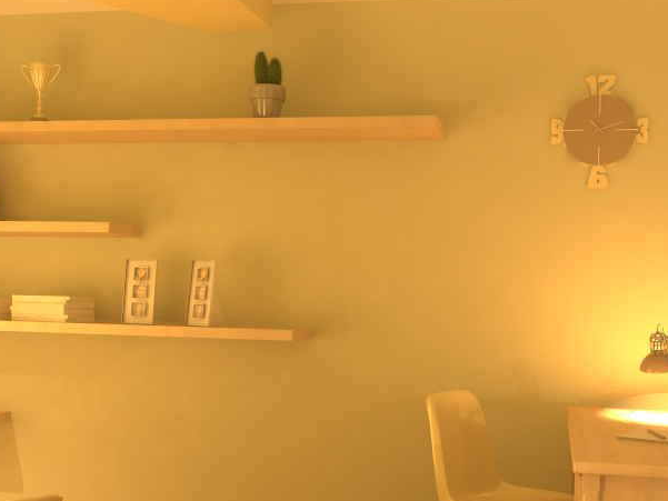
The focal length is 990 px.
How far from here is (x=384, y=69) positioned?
3.99 meters

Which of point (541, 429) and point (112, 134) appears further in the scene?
point (112, 134)

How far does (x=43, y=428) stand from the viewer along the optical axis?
166 inches

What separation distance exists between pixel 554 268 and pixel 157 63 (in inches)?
72.8

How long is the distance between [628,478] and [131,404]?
2.40m

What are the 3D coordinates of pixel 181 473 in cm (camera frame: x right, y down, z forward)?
(-63, 93, 407)

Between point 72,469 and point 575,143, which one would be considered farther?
point 72,469

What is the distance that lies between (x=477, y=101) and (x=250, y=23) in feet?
3.06

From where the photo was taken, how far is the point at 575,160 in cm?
380

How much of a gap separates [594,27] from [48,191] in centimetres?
235

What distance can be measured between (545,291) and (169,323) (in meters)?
1.55

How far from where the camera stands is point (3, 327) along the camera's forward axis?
13.0 feet

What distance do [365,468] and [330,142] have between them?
1317 millimetres

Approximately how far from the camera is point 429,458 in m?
3.85

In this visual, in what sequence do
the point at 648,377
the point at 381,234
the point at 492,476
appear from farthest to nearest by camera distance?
1. the point at 381,234
2. the point at 648,377
3. the point at 492,476

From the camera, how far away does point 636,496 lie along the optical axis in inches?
90.1

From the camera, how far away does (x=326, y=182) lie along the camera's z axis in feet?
13.1

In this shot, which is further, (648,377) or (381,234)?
(381,234)

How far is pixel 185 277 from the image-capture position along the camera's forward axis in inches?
162

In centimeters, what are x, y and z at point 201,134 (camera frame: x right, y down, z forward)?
(-52, -46, 395)

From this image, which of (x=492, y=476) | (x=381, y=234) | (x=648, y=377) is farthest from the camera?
(x=381, y=234)

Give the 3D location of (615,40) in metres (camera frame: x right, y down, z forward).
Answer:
(1.07, -0.80, 3.79)

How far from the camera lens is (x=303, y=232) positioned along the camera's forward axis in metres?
4.01
